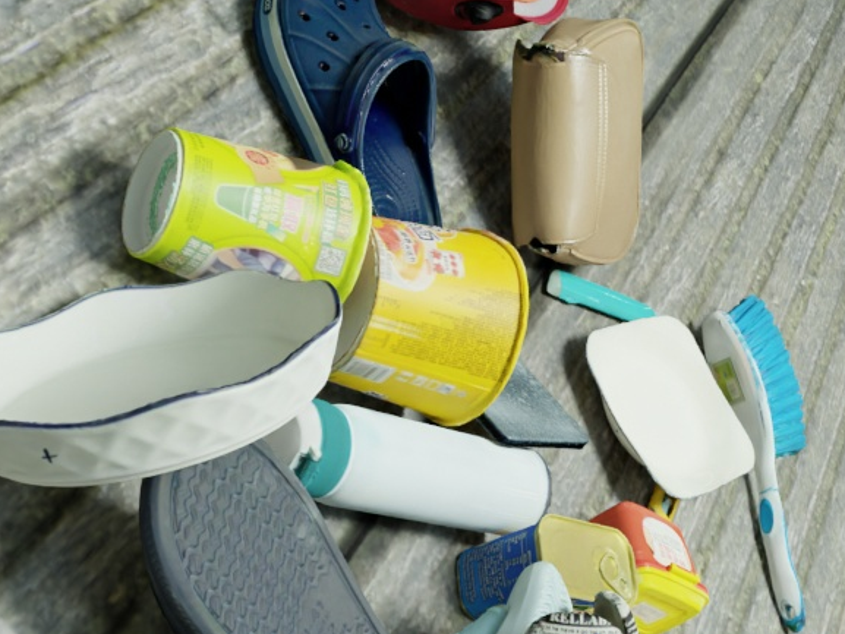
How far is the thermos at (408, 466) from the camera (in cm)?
88.2
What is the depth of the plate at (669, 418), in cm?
115.7
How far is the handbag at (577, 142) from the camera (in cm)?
111.7
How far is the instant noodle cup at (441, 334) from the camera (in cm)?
88.8
